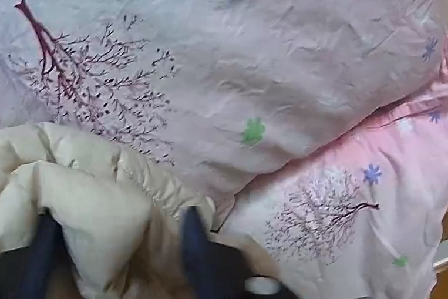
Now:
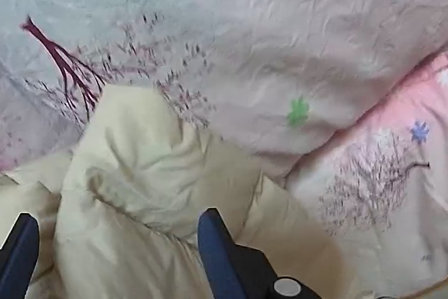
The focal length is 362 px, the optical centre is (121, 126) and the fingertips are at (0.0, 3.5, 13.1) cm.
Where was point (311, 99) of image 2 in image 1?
[268, 122]
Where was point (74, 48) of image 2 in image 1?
[58, 34]
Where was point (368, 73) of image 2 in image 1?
[327, 107]
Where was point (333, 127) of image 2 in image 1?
[288, 155]
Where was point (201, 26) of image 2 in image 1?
[175, 34]
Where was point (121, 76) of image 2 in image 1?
[95, 66]
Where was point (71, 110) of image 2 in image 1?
[44, 90]
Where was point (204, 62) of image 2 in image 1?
[172, 67]
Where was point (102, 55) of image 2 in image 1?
[82, 44]
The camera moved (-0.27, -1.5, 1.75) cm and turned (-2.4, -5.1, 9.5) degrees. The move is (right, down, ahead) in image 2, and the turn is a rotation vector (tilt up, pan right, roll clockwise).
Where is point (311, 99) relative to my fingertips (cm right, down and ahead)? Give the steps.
Same point in image 1: (268, 122)
Lens distortion: large, but it mostly cancels out here
Without the rotation = (268, 122) rotated by (2.4, 5.1, -9.5) degrees = (303, 78)
Shift in y = 78 - 99 = -21 px
Pixels from centre = 78 - 126 = -48 px
Depth = (focal length × move down - pixels from centre × move ahead) / shift = (362 × (-1.5) - (-48) × 1.75) / (-21) = (-543 - (-84)) / (-21) = -459 / (-21) = 21.9 cm
Right of the camera ≈ 12.7 cm
Down from the camera ≈ -1.8 cm
From the fingertips = (right, down, depth) - fingertips = (12.7, -1.8, 21.9) - (0.0, 3.5, 13.1) = (12.7, -5.3, 8.8) cm
Would closing now pinch that exact spot? no
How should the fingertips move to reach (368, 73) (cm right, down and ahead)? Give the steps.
Same point in image 1: (327, 107)
Lens distortion: too large to triangulate
Estimated depth ≈ 22.2 cm
Right of the camera ≈ 18.4 cm
Down from the camera ≈ -3.9 cm
From the fingertips = (right, down, depth) - fingertips = (18.4, -3.9, 22.2) - (0.0, 3.5, 13.1) = (18.4, -7.4, 9.1) cm
Would closing now pinch that exact spot? no
